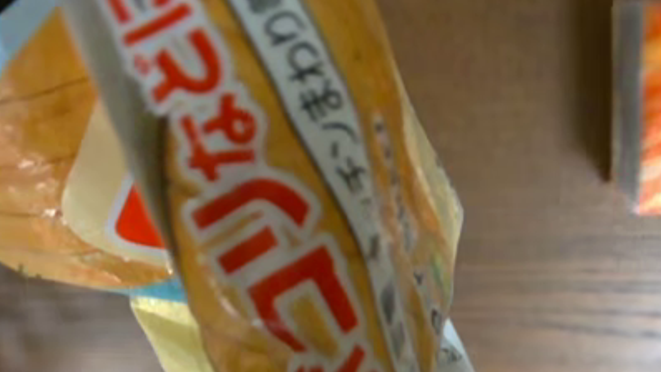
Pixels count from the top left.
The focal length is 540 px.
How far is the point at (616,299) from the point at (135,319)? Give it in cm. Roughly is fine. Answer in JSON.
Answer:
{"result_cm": 21}
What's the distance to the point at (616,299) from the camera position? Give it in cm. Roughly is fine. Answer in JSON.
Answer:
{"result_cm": 22}
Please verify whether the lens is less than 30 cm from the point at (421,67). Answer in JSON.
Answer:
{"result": true}
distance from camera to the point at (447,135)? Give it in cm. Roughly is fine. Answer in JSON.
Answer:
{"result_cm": 21}
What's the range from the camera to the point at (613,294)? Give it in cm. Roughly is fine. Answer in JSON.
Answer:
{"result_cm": 22}
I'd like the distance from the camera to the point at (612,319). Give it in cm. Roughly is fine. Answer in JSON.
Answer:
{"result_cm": 23}
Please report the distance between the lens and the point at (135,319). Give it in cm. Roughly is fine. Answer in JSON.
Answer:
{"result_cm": 26}
